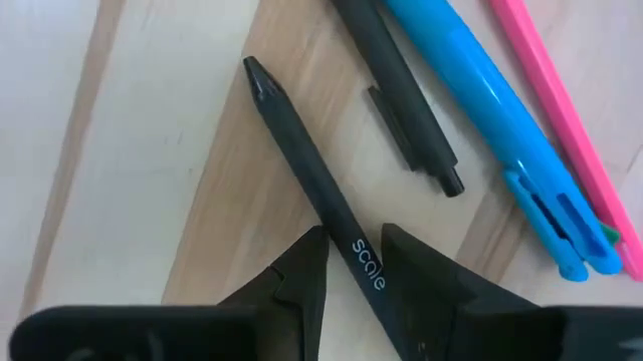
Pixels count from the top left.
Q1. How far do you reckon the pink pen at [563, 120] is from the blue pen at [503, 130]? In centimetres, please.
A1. 2.2 cm.

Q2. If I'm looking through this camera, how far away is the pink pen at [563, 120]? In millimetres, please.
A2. 94 mm.

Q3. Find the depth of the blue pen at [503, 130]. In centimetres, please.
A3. 8.9 cm.

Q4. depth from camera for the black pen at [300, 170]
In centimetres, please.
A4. 9.2 cm.

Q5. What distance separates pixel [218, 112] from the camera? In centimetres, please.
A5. 9.1 cm.

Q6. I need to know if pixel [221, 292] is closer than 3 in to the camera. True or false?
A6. False.

